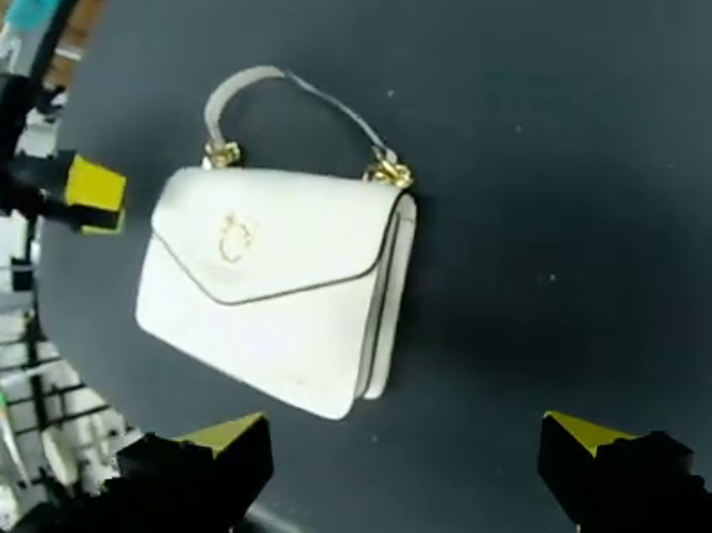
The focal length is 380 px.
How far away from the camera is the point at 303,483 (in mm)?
286

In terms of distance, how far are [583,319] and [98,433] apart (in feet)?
8.688

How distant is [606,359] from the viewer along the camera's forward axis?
19.3 centimetres

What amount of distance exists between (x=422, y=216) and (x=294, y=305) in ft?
0.323

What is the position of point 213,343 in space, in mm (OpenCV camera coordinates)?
(-98, 51, 246)

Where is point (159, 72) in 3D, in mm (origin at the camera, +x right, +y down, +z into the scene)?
(-245, -232, 378)

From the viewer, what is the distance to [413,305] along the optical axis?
0.806ft

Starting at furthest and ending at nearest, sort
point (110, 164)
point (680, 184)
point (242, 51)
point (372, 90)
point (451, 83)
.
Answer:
point (110, 164) → point (242, 51) → point (372, 90) → point (451, 83) → point (680, 184)

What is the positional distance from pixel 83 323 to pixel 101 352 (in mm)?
66

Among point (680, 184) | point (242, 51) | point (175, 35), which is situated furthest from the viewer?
point (175, 35)

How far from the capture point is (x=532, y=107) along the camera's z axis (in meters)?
0.214

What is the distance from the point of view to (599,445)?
0.069 metres

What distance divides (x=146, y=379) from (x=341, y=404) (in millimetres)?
290

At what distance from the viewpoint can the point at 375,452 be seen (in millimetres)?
257

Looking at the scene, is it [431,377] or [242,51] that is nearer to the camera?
[431,377]

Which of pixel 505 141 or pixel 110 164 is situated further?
pixel 110 164

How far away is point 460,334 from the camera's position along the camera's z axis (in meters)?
0.233

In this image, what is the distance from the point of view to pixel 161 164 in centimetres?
36.1

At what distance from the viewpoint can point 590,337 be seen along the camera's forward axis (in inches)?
7.80

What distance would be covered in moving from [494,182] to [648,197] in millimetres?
101

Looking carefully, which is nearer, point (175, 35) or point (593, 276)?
point (593, 276)

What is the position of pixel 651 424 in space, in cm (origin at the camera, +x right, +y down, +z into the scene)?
(18.7, 10.2, 17.6)

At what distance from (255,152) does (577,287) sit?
0.264m
